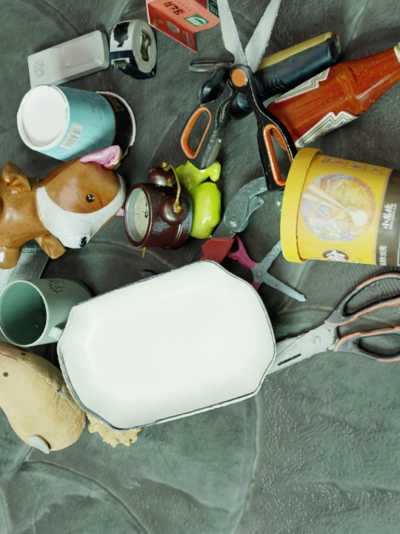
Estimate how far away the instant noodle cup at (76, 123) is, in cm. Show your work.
Edge pixels: (16, 118), (136, 133)
Actual size ≈ 14.9 cm
Size in the image = sqrt((136 - 16)^2 + (133 - 118)^2) = 121 px
Focal length ≈ 680 px
Distance = focal length * actual size / size in the image = 680 * 14.9 / 121 = 83.7 cm
